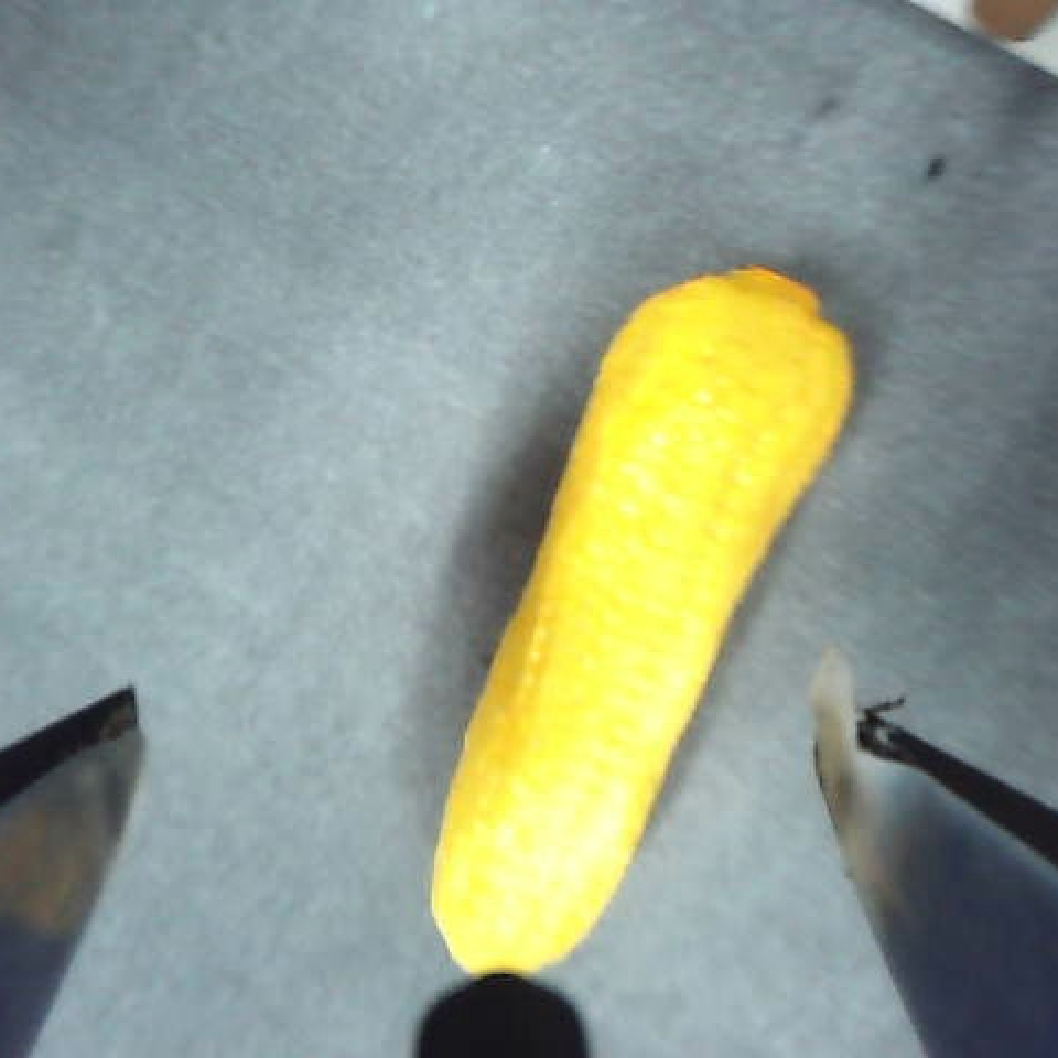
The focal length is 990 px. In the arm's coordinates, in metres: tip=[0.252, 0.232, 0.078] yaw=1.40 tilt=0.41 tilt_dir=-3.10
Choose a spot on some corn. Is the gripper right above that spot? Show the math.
Corn: at (717, 408)
Going straight down, the gripper lands at: (505, 680)
Error right in the image ≈ 0.035 m
Error up in the image ≈ 0.047 m
Image right, in the arm's axes = (cos(yaw), sin(yaw)) = (cos(1.40), sin(1.40)) = (0.170, 0.985)
Image up, in the arm's axes = (-sin(yaw), cos(yaw)) = (-0.985, 0.170)
Move = error right × image right + error up × image up = 0.035 × (0.170, 0.985) + 0.047 × (-0.985, 0.170) = (-0.040, 0.042) m
Goal = tip + move = (0.252, 0.232) + (-0.040, 0.042) = (0.212, 0.274) m
Distance to move = √((-0.040)² + 0.042²) = 0.058 m
Lined up (within 0.02 m)? 0.058 ≥ 0.02, so no
